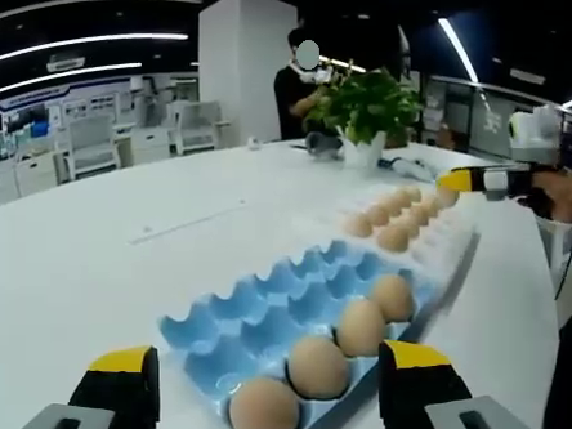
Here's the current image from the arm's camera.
Find out if the point at (x=59, y=347) is farther than 5 in from the camera
Yes
For this photo, is the blue egg tray near (x=268, y=320) or the white tray near (x=448, y=245) closer to the camera?
The blue egg tray
I'd like to know the distance between the point at (x=204, y=253) and the blue egg tray near (x=268, y=320). Use inches.
About 7.2 in
Identify whichever of the point at (x=204, y=253) and the point at (x=197, y=349) lies farther from the camera.
The point at (x=204, y=253)
